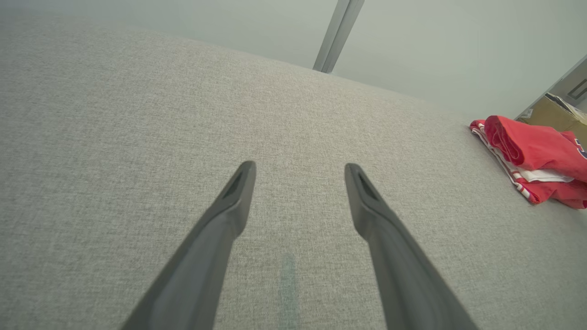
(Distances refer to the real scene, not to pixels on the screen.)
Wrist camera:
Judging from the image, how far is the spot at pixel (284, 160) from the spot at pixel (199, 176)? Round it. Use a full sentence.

Measured in 3D, the distance from the spot at pixel (284, 160) to the spot at pixel (199, 176) is 0.07 m.

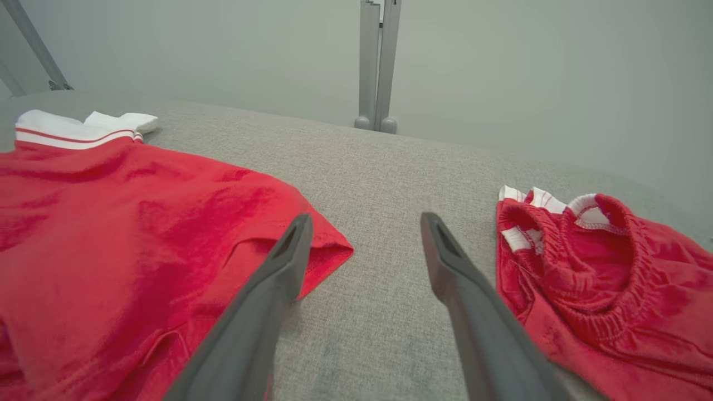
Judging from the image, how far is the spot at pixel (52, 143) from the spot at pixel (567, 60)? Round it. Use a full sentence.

Measured in 3D, the distance from the spot at pixel (52, 143) to the spot at pixel (567, 60) is 0.70 m.

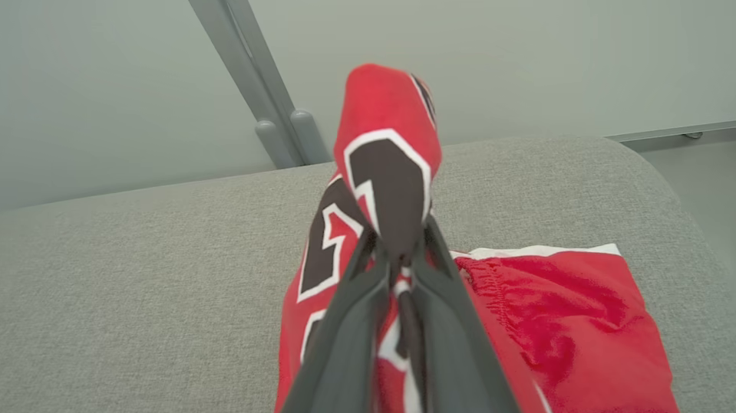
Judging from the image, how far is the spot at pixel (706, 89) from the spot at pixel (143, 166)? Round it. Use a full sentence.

Measured in 3D, the distance from the spot at pixel (706, 89) to the spot at pixel (143, 166) is 1.01 m.

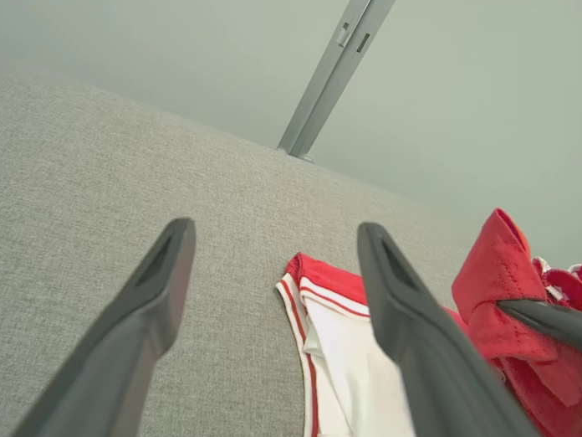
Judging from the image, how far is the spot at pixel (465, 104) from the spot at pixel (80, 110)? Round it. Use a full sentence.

Measured in 3D, the distance from the spot at pixel (465, 104) to the spot at pixel (80, 110) is 0.68 m.

